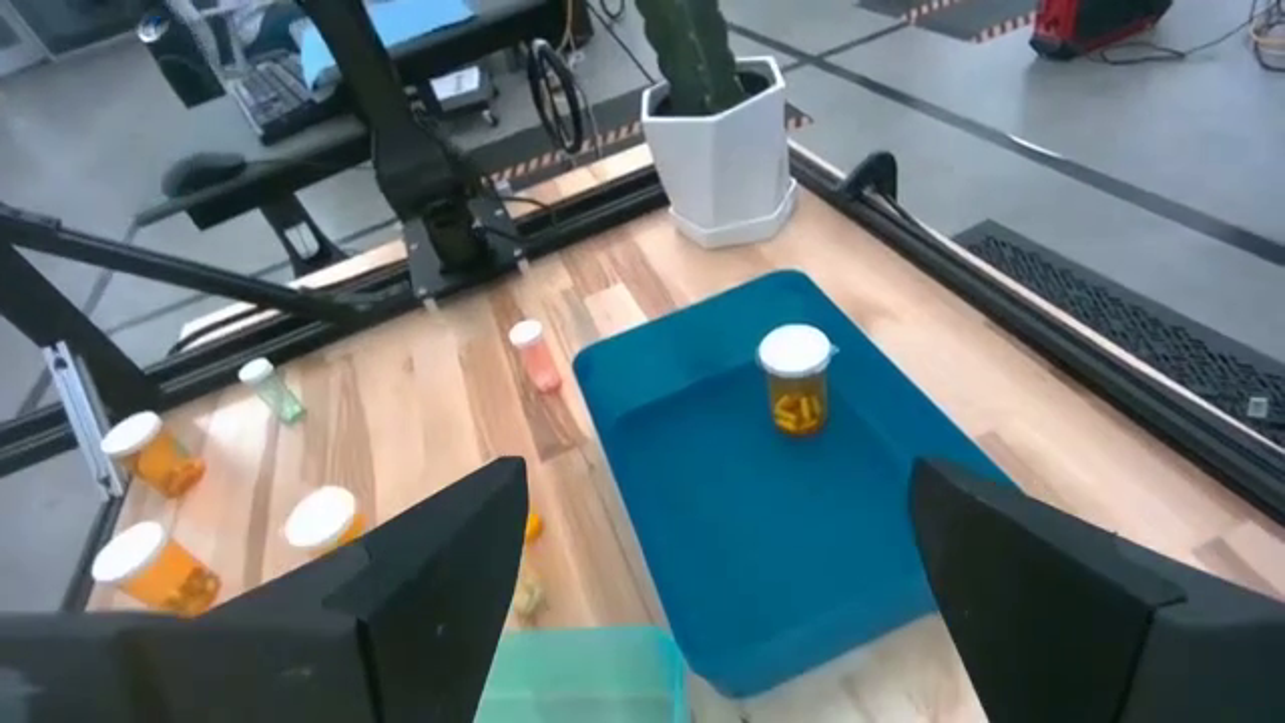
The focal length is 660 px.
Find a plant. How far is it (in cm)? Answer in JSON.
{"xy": [685, 53], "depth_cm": 57.9}
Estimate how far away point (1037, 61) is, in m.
3.16
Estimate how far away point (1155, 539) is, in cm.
35.8
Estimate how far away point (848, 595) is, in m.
0.37
